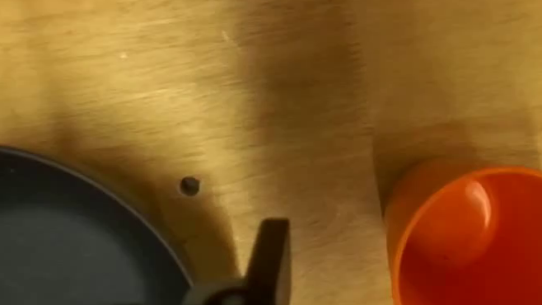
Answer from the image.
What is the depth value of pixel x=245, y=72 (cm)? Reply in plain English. Depth: 27.4cm.
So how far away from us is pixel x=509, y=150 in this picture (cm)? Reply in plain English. 27.4cm from the camera.
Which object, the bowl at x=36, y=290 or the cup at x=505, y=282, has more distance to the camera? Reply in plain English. I'd go with the bowl.
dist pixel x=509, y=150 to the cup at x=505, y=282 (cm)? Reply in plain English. roughly 6.4cm
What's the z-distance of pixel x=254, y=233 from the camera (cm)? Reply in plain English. Maybe 28.5cm.
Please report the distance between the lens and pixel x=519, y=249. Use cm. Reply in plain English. Roughly 25.0cm.
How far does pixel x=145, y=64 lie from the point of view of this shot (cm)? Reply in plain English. Looks like 27.5cm.
